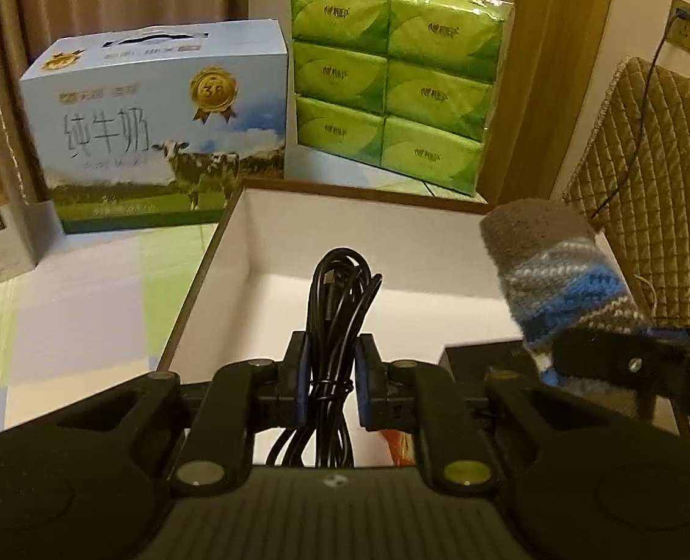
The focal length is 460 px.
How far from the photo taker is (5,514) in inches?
1.71

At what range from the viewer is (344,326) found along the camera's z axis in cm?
14.1

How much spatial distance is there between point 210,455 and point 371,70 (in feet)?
1.716

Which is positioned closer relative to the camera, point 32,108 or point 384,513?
point 384,513

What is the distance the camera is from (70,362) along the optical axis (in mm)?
354

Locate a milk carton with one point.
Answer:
(158, 132)

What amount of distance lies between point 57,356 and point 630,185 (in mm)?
921

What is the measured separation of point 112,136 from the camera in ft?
1.287

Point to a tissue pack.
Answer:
[396, 77]

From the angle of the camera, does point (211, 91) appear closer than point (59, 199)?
Yes

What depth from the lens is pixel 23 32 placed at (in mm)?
877

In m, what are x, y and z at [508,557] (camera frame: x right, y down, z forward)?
(0.020, 0.035, 0.046)

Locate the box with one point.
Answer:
[250, 235]

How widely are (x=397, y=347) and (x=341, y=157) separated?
316mm

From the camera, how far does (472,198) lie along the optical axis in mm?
575

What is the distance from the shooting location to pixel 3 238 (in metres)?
0.371

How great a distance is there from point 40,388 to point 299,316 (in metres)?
0.252

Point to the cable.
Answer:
(341, 308)

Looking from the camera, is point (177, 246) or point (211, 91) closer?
point (211, 91)

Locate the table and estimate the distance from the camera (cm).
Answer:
(42, 321), 37.8 cm

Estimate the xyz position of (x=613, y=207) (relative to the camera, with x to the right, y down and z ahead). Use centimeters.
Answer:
(52.9, -12.9, 77.4)

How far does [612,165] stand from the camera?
2.458 feet
